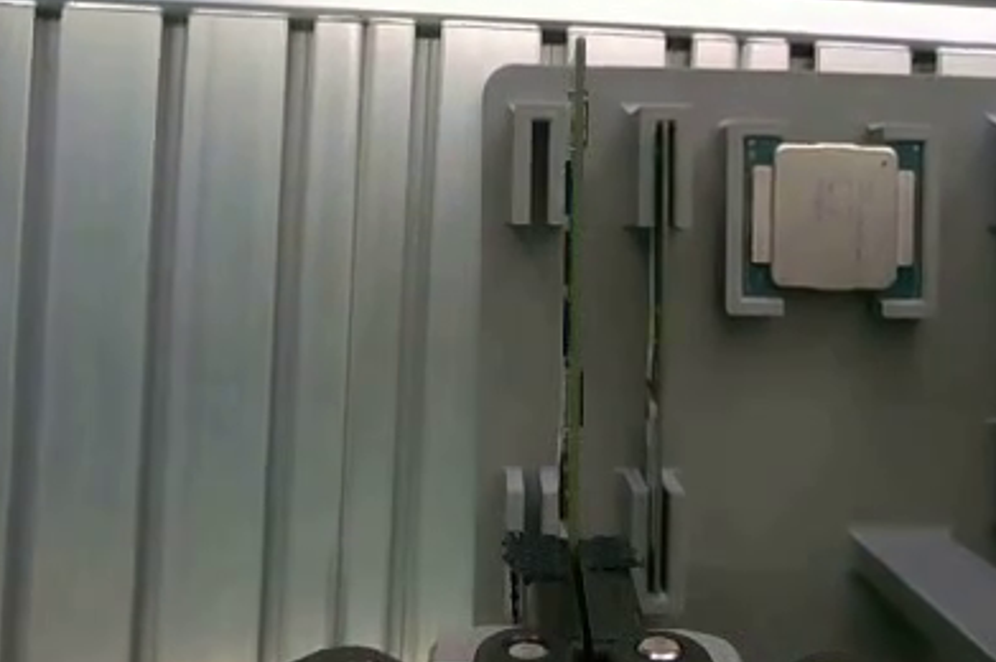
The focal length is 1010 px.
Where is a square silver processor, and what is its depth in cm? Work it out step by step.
Pixel: (836, 192)
Endpoints: (839, 289), (843, 147)
Apparent span = √((843 − 839)² + (289 − 147)²) = 142 px
Physical span ≈ 4.3 cm
Distance from the camera = focal length × physical span ÷ apparent span = 1010 × 4.3 ÷ 142 = 30.6 cm
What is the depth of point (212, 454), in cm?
31.0
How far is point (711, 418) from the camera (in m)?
0.31
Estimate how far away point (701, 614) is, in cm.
30.6
